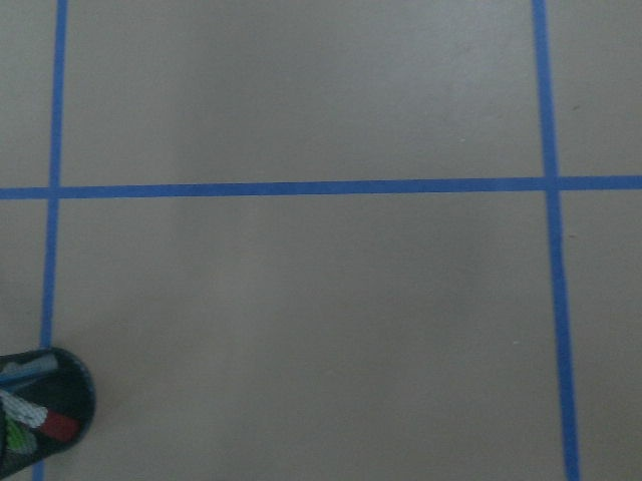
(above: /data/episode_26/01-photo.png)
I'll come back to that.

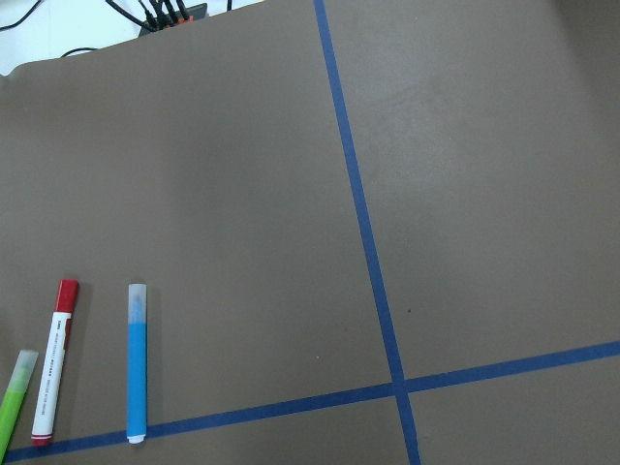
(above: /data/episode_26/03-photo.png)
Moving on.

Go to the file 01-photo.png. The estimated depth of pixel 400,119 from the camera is 36 cm.
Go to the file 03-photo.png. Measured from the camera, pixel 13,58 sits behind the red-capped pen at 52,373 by 26 cm.
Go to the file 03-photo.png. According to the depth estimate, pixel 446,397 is 35 cm from the camera.
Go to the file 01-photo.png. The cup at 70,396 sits 34 cm from the camera.
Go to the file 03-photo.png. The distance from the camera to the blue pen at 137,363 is 39 cm.
